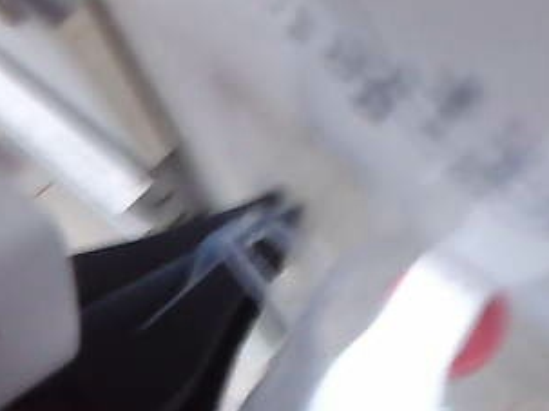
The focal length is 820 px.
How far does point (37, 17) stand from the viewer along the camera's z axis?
0.333 m

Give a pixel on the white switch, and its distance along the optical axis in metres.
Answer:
[394,384], 0.140 metres

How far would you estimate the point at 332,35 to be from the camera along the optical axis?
112 mm

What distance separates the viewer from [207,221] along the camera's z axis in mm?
205

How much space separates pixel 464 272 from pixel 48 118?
1.238ft

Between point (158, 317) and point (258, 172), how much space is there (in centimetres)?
4.3

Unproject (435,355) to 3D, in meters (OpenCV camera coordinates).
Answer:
(0.028, 0.026, 0.142)

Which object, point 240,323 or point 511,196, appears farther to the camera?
point 240,323

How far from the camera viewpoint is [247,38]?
138mm

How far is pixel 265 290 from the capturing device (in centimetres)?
20.4

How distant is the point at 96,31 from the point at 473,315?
246mm

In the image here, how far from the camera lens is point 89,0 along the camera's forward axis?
0.330 meters

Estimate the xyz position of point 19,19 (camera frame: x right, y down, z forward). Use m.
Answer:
(-0.108, -0.080, 0.360)

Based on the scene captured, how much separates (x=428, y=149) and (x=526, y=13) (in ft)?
0.134

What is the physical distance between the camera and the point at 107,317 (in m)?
0.189

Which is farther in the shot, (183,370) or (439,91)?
(183,370)

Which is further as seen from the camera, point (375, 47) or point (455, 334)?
point (455, 334)

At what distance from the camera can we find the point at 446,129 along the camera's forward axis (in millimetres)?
108
